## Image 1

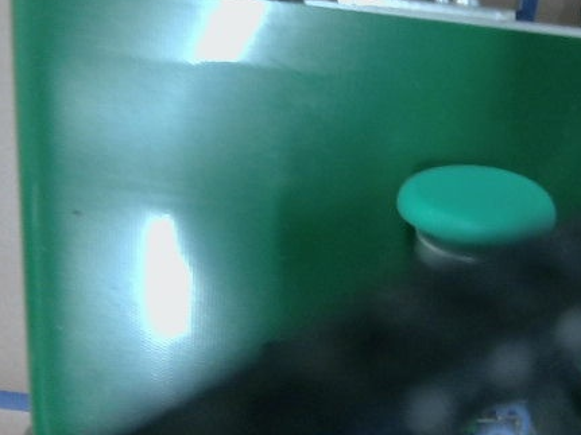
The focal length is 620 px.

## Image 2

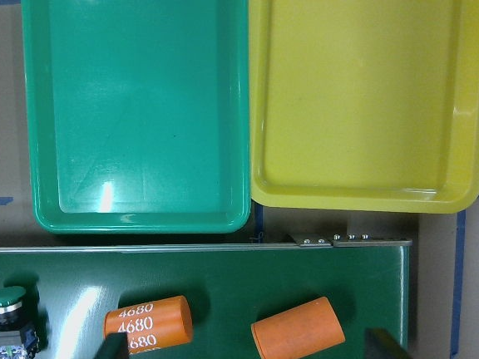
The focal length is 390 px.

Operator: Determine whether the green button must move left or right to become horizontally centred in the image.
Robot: Right.
